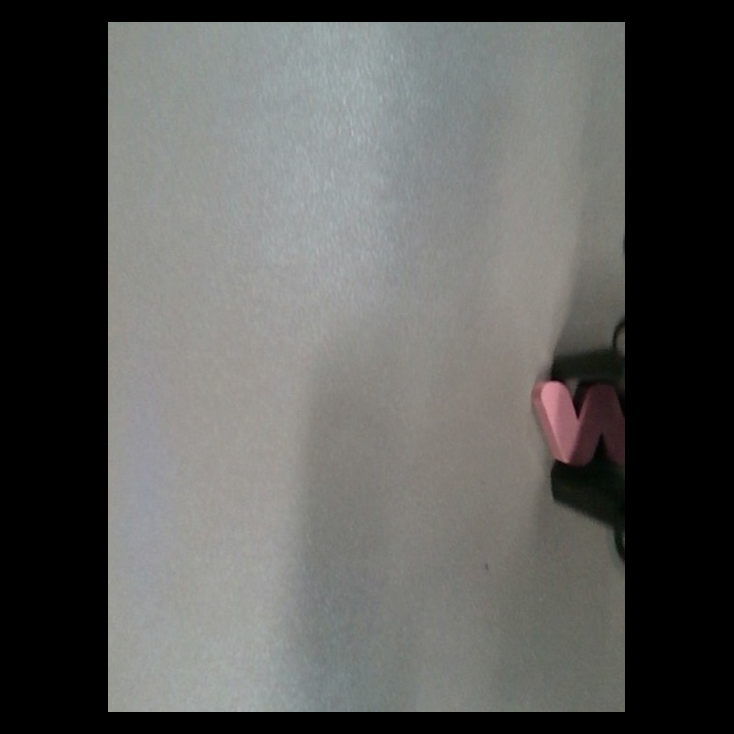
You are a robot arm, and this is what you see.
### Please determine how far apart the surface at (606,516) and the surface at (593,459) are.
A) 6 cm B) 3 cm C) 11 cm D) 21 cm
B

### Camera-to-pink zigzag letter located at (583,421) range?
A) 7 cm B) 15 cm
B

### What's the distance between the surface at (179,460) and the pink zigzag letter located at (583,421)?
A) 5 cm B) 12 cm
B

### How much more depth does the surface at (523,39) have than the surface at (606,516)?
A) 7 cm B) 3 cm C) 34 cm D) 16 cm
B

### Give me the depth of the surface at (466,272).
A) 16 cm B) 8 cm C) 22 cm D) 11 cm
A

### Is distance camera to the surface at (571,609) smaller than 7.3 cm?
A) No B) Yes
A

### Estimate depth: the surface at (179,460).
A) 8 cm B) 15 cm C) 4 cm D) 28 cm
B

